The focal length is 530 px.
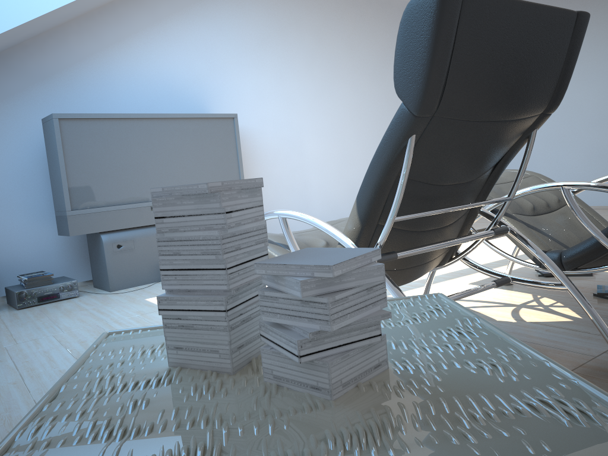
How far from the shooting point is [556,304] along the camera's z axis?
9.03 ft

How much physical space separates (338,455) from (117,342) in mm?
621

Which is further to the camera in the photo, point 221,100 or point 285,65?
point 285,65

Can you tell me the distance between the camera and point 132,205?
4.43 metres

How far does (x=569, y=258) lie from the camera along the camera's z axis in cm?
217

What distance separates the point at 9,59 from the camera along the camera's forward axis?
433 cm

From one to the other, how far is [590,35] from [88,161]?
6.06m

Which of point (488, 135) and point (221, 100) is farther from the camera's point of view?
point (221, 100)

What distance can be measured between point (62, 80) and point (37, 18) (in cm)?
78

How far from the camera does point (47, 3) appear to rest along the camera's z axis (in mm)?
3862

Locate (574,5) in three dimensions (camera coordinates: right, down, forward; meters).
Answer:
(3.41, -2.81, 6.64)

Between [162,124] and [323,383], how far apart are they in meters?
4.28

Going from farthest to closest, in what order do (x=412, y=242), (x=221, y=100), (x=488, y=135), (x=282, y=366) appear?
(x=221, y=100) > (x=412, y=242) > (x=488, y=135) > (x=282, y=366)

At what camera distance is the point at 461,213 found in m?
2.00

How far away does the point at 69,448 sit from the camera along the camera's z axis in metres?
0.62

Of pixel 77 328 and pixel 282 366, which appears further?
pixel 77 328

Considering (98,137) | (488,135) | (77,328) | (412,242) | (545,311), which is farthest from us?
(98,137)

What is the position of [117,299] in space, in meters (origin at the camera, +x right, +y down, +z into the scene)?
(-1.40, 0.54, 3.97)

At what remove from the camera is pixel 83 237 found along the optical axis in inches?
185

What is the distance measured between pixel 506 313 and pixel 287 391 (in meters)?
2.23

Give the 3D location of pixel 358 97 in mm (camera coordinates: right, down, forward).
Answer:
(673, -1621, 6518)

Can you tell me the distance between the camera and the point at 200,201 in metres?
0.80

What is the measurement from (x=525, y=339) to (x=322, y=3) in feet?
16.5
